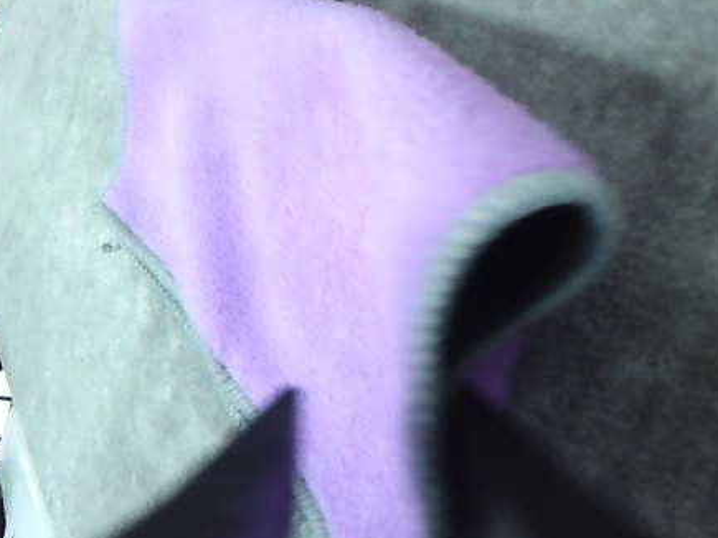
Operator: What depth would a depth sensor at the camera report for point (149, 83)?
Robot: 26.1 cm
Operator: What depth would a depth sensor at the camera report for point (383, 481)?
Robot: 14.1 cm
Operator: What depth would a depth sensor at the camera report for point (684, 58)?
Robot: 11.4 cm
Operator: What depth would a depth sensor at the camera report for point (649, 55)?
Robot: 11.9 cm
